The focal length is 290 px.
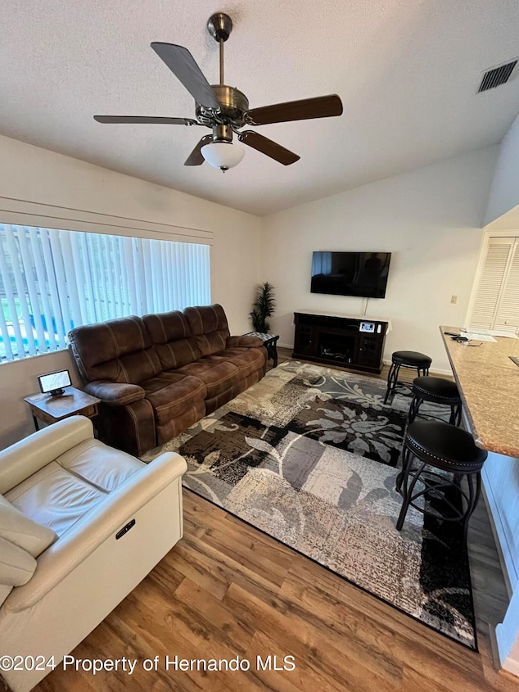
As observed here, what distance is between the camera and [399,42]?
1758 mm

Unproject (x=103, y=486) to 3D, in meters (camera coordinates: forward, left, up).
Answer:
(1.59, 0.86, -0.77)

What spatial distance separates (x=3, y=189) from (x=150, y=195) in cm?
146

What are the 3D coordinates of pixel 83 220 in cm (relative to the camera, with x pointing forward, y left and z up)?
(270, 166, 118)

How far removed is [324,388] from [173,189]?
10.6 feet

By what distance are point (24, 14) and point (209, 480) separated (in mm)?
2775

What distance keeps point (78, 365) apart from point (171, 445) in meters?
1.12

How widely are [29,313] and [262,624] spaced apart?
109 inches

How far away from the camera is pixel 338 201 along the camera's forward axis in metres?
4.77

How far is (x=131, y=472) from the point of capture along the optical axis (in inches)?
65.1

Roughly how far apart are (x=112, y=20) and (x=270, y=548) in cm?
288

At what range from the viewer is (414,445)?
5.53 feet

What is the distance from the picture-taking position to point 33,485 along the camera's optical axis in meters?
1.59

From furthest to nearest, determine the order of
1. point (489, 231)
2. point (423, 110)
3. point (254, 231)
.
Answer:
point (254, 231), point (489, 231), point (423, 110)

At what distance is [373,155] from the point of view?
3.37m

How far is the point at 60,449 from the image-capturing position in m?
1.80

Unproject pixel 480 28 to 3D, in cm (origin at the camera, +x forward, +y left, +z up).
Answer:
(171, -131, 188)

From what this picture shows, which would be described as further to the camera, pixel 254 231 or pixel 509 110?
pixel 254 231

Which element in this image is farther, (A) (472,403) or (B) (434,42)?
(B) (434,42)

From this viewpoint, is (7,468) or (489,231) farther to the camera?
(489,231)

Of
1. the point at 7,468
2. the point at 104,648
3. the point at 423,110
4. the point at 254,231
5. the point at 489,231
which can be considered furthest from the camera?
the point at 254,231

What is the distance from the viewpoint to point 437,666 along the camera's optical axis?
1217mm

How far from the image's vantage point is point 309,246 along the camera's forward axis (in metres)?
5.17
